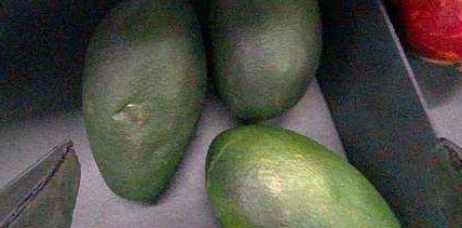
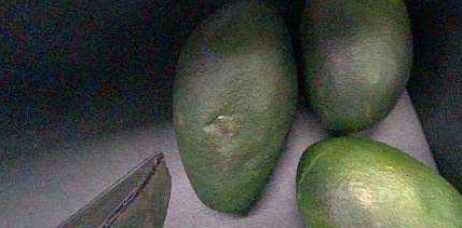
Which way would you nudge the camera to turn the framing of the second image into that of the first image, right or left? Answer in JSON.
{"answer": "right"}
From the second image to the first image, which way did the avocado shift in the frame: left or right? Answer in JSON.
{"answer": "left"}
